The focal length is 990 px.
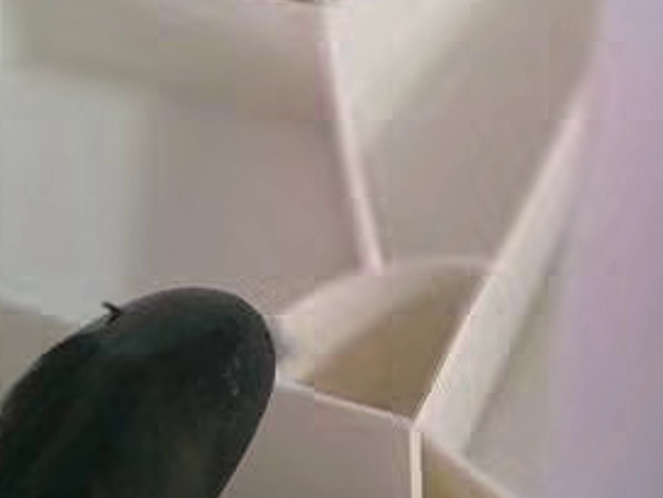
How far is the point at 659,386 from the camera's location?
0.059 meters

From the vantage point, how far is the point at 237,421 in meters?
0.087

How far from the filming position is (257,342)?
94mm

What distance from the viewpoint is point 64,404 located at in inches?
3.00
